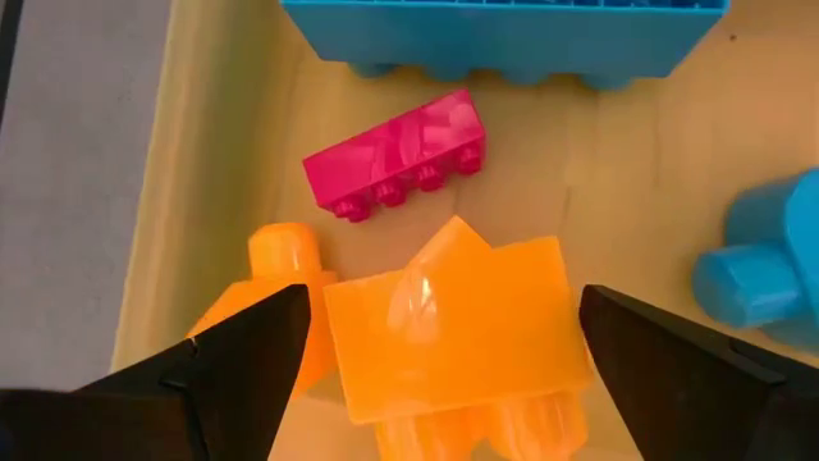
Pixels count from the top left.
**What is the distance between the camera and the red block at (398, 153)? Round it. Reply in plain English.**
The camera sees the red block at (398, 153) at a depth of 14 centimeters.

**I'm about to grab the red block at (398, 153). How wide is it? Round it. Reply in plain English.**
Edge to edge, the red block at (398, 153) spans 3 centimeters.

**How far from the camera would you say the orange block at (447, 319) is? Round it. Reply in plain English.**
The distance between the lens and the orange block at (447, 319) is 11 centimeters.

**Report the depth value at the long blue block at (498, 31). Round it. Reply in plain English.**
The camera sees the long blue block at (498, 31) at a depth of 13 centimeters.

